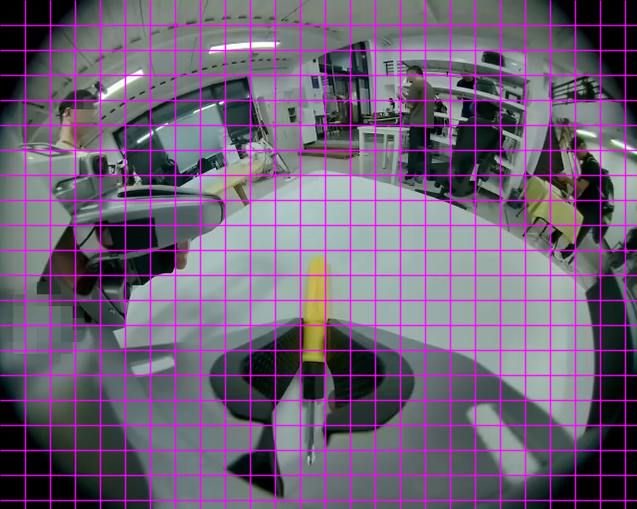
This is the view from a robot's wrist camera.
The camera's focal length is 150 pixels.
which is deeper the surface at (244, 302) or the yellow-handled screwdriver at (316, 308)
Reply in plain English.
It's the surface at (244, 302).
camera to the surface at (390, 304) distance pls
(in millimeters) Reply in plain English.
I'd estimate 126 millimetres.
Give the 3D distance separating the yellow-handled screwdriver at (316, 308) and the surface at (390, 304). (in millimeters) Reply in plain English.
That's roughly 70 millimetres.
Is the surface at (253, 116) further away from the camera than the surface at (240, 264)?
yes
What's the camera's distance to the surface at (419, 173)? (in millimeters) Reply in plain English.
Maybe 1841 millimetres.
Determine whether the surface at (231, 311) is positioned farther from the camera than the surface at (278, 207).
no
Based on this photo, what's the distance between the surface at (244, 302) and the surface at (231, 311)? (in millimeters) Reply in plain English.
About 18 millimetres, straight-line.
